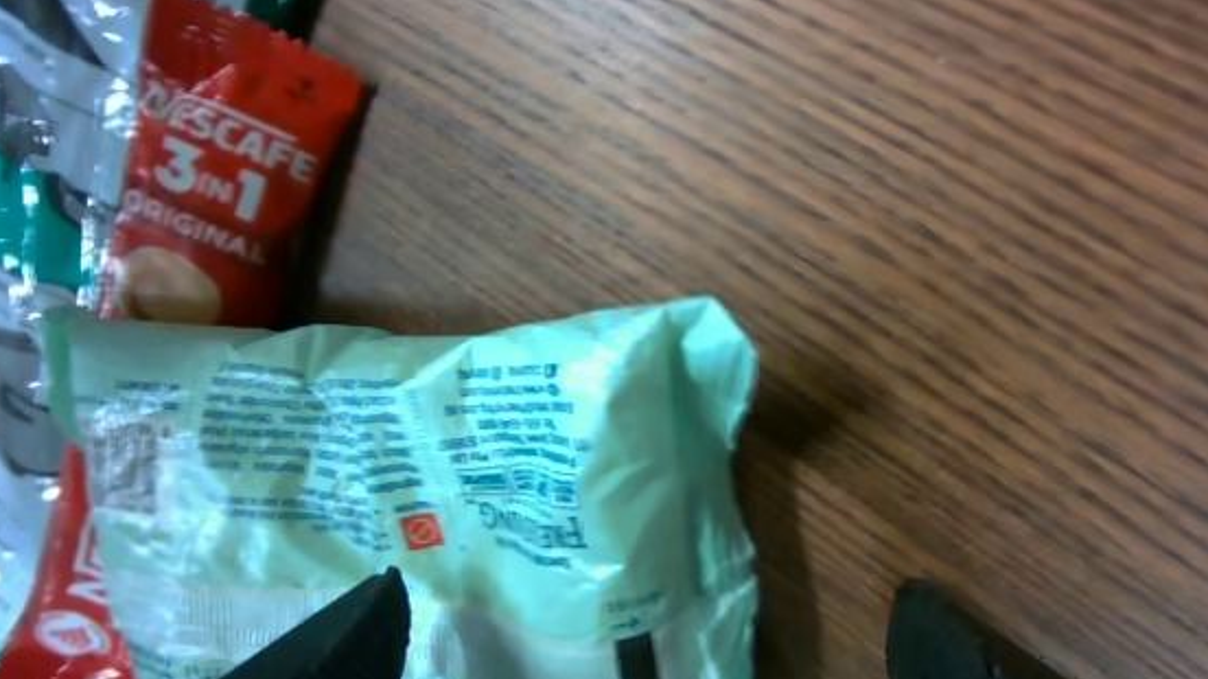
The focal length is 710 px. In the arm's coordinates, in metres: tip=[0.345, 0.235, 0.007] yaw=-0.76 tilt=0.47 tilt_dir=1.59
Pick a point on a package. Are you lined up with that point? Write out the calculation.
Package: at (495, 463)
Spot straight below the gripper: (645, 611)
Gap right in the picture ≈ -0.014 m
Gap up in the picture ≈ 0.022 m
Picture right, in the arm's axes = (cos(yaw), sin(yaw)) = (cos(-0.76), sin(-0.76)) = (0.725, -0.689)
Picture up, in the arm's axes = (-sin(yaw), cos(yaw)) = (0.689, 0.725)
Move = gap right * picture right + gap up * picture up = -0.014 * (0.725, -0.689) + 0.022 * (0.689, 0.725) = (0.005, 0.026) m
Target = tip + move = (0.345, 0.235) + (0.005, 0.026) = (0.350, 0.261) m
Length of the move = sqrt(0.005^2 + 0.026^2) = 0.026 m
Lined up (within 0.02 m)? 0.026 >= 0.02, so no
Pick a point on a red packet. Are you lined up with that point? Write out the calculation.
Red packet: at (248, 101)
Spot straight below the gripper: (645, 611)
Gap right in the picture ≈ -0.075 m
Gap up in the picture ≈ 0.074 m
Picture right, in the arm's axes = (cos(yaw), sin(yaw)) = (cos(-0.76), sin(-0.76)) = (0.725, -0.689)
Picture up, in the arm's axes = (-sin(yaw), cos(yaw)) = (0.689, 0.725)
Move = gap right * picture right + gap up * picture up = -0.075 * (0.725, -0.689) + 0.074 * (0.689, 0.725) = (-0.003, 0.105) m
Target = tip + move = (0.345, 0.235) + (-0.003, 0.105) = (0.342, 0.340) m
Length of the move = sqrt((-0.003)^2 + 0.105^2) = 0.105 m
Lined up (within 0.02 m)? 0.105 >= 0.02, so no
